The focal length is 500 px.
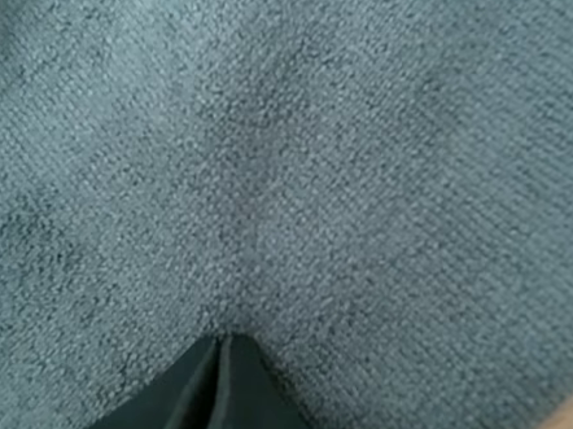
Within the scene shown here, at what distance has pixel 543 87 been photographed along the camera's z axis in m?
0.104

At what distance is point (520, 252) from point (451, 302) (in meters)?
0.017

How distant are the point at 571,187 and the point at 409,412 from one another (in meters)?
0.056

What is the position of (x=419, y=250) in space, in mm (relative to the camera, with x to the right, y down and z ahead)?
(28, 8, 107)

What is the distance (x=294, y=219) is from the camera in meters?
0.113

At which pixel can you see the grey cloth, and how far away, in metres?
(316, 141), 0.114 metres

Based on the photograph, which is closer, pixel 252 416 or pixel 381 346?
pixel 252 416

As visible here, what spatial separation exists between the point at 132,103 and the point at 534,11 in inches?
3.73

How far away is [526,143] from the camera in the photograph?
4.10 inches

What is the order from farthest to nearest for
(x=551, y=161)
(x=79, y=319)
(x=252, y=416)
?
1. (x=79, y=319)
2. (x=551, y=161)
3. (x=252, y=416)

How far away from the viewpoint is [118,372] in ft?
0.386

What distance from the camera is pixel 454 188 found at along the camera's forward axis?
4.22 inches

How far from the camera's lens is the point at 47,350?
0.404 ft

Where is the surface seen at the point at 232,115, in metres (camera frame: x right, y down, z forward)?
(-0.013, -0.023, 0.118)

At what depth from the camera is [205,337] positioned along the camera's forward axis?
11.0cm

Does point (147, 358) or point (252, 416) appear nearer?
point (252, 416)

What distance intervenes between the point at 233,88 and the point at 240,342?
5.8 cm

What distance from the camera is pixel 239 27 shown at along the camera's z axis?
0.393 feet
